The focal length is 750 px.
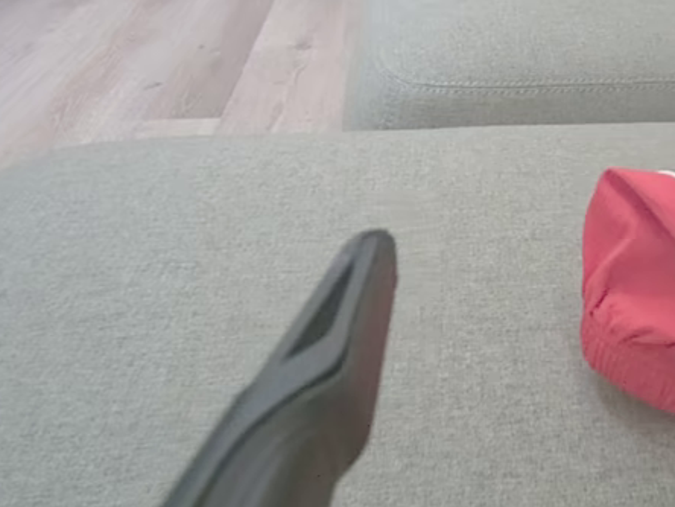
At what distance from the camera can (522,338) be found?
0.950ft

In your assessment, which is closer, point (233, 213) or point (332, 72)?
point (233, 213)

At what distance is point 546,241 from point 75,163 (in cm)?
29.1

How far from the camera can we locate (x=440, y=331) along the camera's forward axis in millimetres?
301

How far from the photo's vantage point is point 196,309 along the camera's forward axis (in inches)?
13.31

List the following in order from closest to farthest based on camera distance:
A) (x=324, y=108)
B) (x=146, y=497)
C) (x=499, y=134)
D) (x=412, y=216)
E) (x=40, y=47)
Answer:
1. (x=146, y=497)
2. (x=412, y=216)
3. (x=499, y=134)
4. (x=324, y=108)
5. (x=40, y=47)

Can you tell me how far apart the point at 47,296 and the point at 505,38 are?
427 millimetres

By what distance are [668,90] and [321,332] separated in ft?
1.912

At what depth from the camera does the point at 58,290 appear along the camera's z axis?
14.52 inches

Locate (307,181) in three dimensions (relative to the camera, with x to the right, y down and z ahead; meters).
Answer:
(-0.015, -0.039, 0.421)

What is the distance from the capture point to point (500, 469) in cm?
24.7

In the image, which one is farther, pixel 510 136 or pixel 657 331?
pixel 510 136

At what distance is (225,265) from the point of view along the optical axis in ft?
1.185

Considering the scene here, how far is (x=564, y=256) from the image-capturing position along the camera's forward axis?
0.326m

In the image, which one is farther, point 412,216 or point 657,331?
point 412,216

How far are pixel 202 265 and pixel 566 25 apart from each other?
43.4 centimetres

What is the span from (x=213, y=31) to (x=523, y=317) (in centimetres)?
153.2

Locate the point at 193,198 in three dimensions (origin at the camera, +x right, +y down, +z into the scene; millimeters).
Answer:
(-73, -30, 423)

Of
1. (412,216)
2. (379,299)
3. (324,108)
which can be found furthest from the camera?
(324,108)

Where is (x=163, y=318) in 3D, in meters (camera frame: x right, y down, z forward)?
(-0.068, 0.026, 0.337)

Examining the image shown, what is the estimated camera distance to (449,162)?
0.422 m

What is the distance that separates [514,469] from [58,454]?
0.508 feet

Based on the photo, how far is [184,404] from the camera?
0.295 meters
